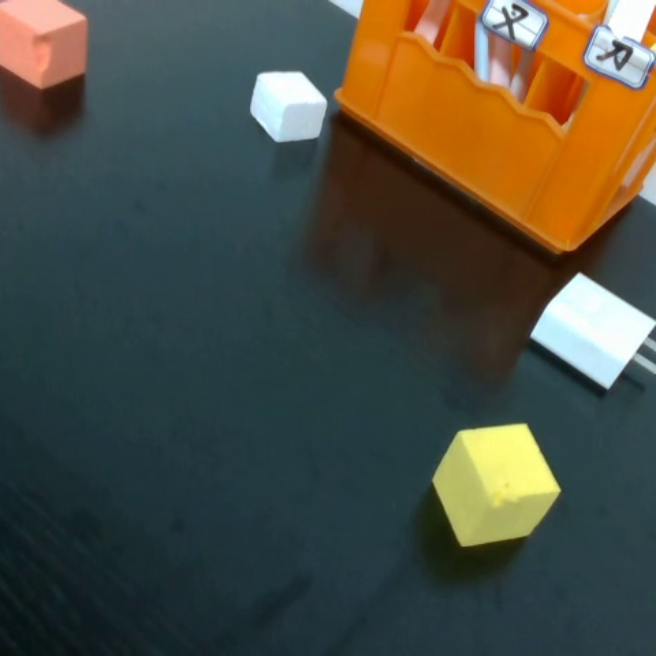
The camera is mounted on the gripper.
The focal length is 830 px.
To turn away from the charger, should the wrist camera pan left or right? left
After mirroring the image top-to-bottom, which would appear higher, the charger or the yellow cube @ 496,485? the yellow cube
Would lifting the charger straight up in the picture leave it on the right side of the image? yes
